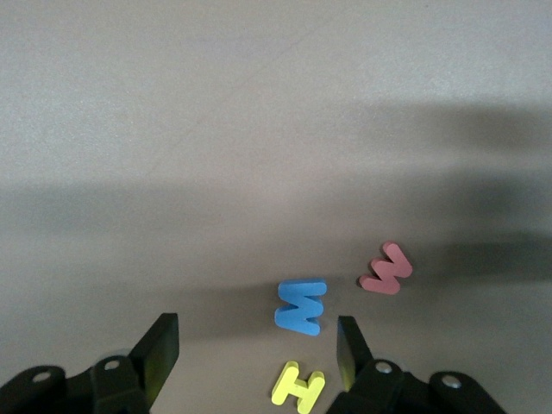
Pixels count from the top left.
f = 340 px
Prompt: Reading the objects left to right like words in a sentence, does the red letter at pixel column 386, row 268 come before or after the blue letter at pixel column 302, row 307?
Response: after

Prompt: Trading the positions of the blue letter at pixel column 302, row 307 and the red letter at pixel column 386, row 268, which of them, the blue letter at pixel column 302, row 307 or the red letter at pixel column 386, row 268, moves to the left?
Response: the red letter

